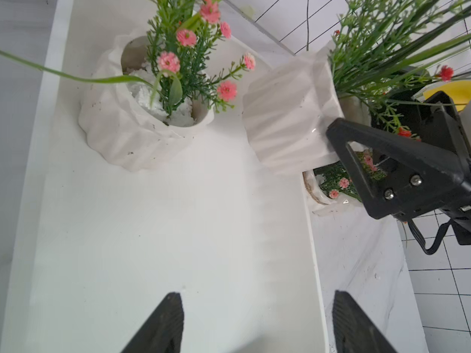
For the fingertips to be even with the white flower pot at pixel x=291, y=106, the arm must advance 11.8 centimeters.
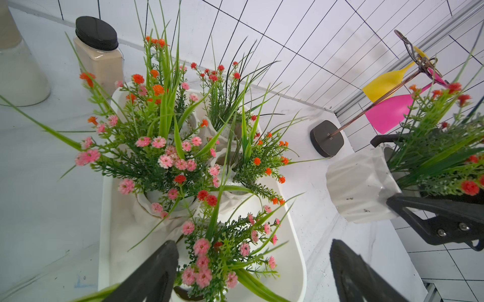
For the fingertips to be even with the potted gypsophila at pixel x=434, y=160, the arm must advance 8.3 centimeters.
